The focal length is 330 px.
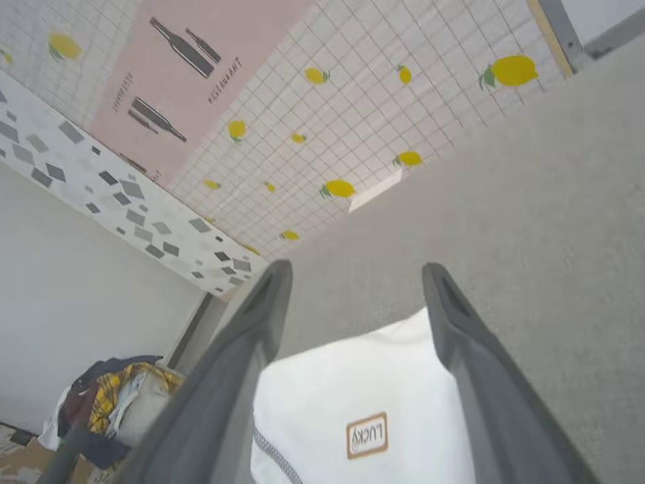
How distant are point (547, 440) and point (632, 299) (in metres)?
0.164

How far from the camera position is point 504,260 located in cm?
23.5

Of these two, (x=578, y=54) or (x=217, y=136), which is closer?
(x=578, y=54)

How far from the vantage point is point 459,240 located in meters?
0.283

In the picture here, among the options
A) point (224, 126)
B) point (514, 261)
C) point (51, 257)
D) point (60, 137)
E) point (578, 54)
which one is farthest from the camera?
point (51, 257)

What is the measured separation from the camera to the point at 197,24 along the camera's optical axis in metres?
0.856

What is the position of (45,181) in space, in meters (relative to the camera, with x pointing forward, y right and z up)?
(1.486, -1.196, 0.263)

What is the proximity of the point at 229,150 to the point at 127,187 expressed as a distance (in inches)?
21.80

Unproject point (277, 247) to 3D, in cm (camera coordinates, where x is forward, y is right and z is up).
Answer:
(143.2, -18.6, -2.6)

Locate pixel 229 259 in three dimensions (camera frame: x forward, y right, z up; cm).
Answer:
(158.1, -42.9, -8.1)

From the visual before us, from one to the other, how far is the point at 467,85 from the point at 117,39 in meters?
0.955

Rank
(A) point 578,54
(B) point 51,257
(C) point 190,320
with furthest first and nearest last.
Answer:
1. (C) point 190,320
2. (B) point 51,257
3. (A) point 578,54

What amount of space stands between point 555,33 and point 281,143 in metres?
0.750

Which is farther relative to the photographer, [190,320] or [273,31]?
[190,320]

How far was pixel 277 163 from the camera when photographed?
1.107 metres

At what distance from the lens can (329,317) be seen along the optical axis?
36.5cm

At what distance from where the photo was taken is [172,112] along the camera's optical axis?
106.5cm

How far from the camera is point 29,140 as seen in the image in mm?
1326

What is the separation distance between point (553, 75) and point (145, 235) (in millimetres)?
1656

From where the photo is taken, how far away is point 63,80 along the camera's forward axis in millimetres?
1079

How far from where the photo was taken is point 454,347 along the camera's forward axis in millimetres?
80

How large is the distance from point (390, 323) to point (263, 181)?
97.5 centimetres

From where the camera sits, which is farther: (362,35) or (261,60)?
(261,60)
